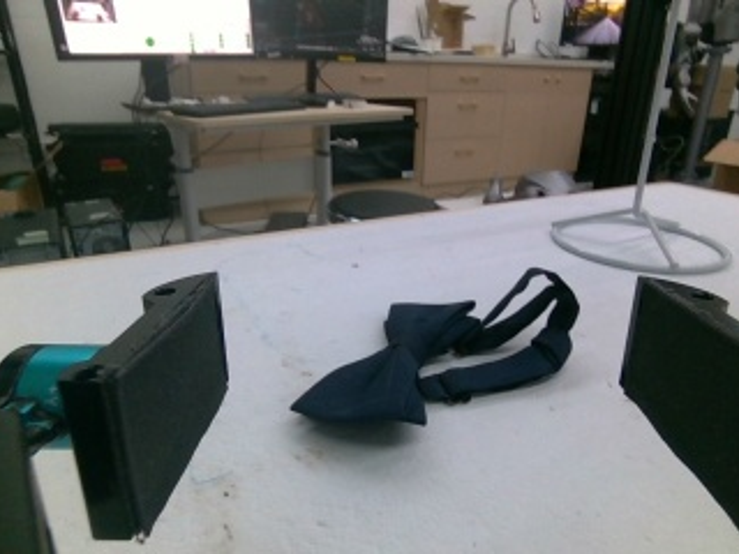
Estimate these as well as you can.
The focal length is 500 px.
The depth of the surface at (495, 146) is 11ft.
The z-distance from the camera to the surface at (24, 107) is 8ft.
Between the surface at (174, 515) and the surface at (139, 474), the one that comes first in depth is the surface at (139, 474).
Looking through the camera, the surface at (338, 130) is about 9ft away.
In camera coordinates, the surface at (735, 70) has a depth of 11ft.
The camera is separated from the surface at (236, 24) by 5ft.
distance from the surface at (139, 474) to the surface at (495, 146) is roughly 11ft
